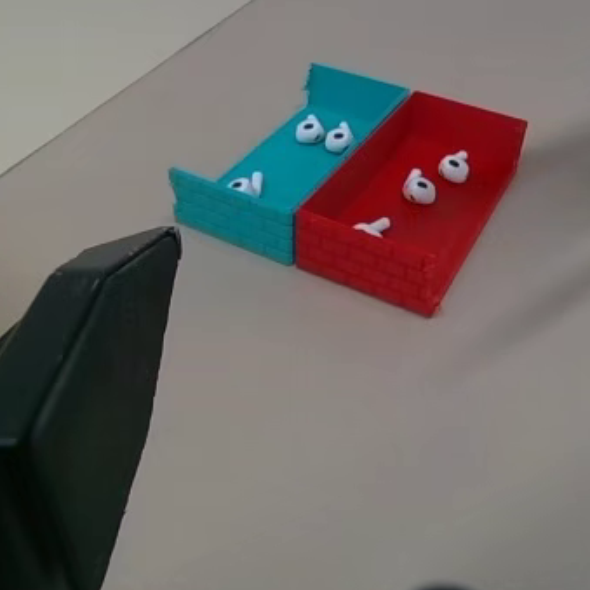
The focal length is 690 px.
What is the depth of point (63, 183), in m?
0.377
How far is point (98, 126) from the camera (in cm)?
43.0
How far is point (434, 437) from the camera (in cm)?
25.3
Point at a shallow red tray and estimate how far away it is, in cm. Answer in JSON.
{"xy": [408, 268], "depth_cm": 29.9}
